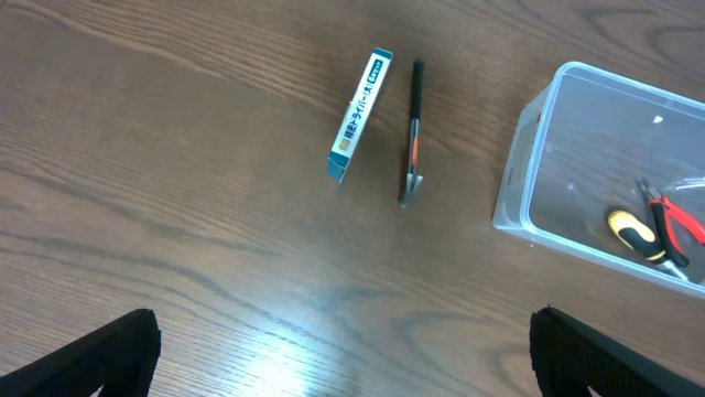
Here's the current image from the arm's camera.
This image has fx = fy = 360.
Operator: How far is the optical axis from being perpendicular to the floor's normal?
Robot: 81 degrees
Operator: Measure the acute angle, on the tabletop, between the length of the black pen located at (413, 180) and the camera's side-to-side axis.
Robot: 82 degrees
